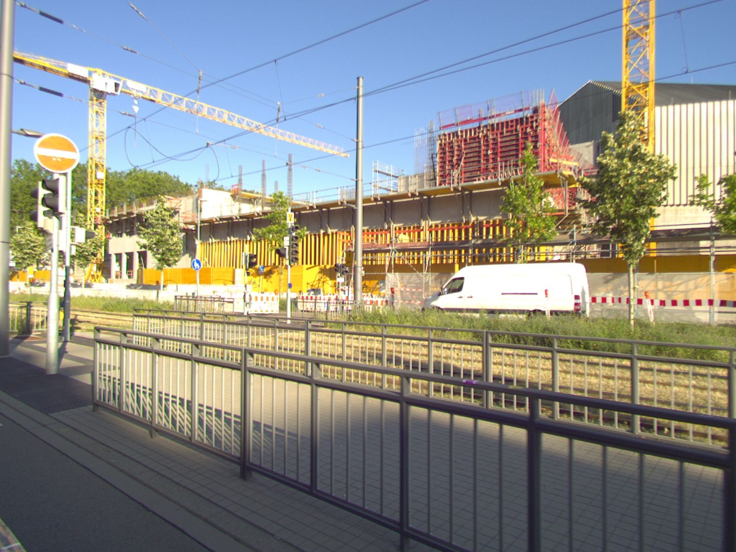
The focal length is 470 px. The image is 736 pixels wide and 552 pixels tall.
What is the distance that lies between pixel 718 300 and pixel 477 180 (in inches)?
530

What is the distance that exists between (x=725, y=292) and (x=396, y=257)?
61.7 ft

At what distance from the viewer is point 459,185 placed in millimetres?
29085

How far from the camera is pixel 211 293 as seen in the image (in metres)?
24.6

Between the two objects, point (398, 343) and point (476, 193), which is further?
point (476, 193)

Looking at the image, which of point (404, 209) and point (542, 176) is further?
point (404, 209)

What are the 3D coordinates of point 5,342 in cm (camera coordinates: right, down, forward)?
(-733, 131, 913)

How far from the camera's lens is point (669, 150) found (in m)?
12.1

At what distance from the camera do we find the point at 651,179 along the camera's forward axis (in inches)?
480

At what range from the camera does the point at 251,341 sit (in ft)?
38.8

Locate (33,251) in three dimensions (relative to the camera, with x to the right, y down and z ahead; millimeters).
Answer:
(-27929, -1979, 37735)

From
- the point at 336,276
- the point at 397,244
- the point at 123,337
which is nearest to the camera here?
the point at 123,337

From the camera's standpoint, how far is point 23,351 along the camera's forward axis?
860 centimetres

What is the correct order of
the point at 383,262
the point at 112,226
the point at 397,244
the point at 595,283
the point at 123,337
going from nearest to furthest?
the point at 123,337 < the point at 595,283 < the point at 397,244 < the point at 383,262 < the point at 112,226

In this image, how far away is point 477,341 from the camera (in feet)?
40.5

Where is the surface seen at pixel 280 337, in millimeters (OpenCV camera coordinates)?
(-2421, 1658, 12827)

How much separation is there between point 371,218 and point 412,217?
367cm

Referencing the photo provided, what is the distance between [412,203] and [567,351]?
23313mm

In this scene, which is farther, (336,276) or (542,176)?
(336,276)

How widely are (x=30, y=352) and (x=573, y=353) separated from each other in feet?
36.1

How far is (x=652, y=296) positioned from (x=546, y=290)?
18.7ft

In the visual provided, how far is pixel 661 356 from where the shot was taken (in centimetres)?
1012

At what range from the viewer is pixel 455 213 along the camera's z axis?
3126 cm
